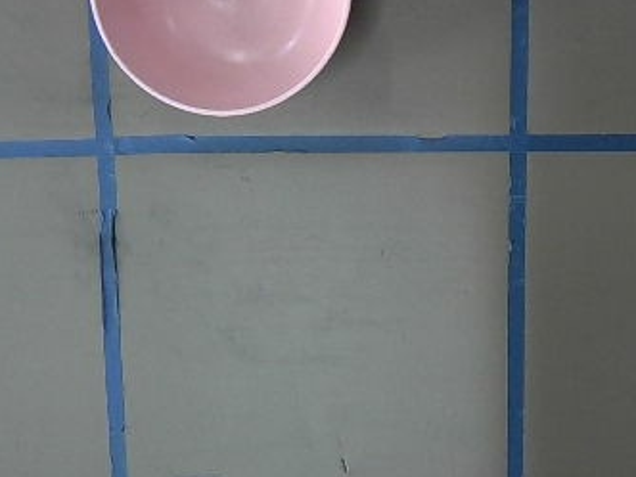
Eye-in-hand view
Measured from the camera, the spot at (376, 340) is 21 in away.
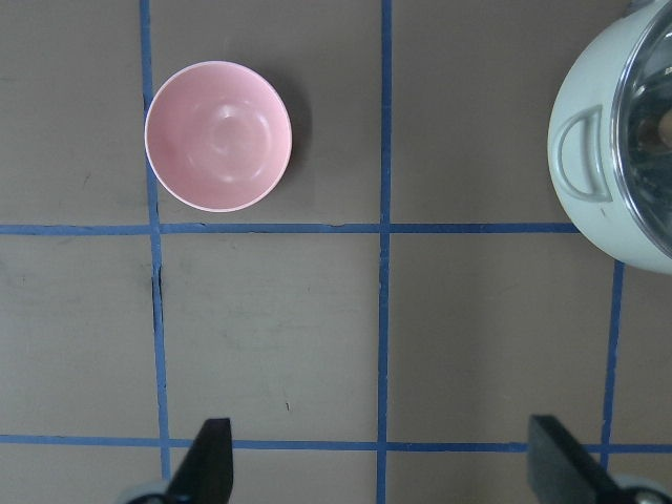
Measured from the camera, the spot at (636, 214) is 14 in away.
